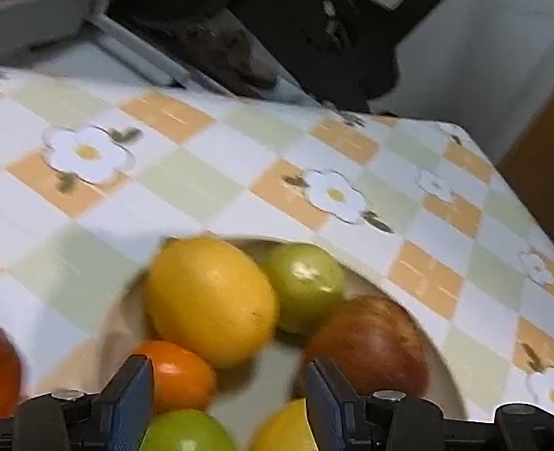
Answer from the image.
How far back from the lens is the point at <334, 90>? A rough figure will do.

About 126 centimetres

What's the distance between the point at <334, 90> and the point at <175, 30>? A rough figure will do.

About 42 centimetres

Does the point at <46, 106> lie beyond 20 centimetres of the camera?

Yes

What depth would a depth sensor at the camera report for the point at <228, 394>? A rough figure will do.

About 28 centimetres

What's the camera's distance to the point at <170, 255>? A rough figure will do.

About 26 centimetres

